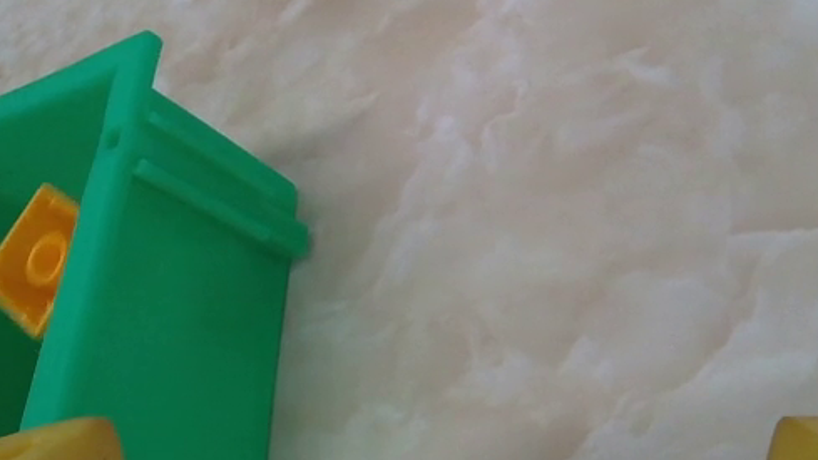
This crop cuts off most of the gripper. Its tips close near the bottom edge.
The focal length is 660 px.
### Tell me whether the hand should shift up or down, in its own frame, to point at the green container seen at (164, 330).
down

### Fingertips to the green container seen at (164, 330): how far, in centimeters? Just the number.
9.8

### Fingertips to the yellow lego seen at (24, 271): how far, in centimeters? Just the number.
15.4

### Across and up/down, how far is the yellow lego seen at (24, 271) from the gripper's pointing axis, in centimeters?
12.0 left, 2.7 down

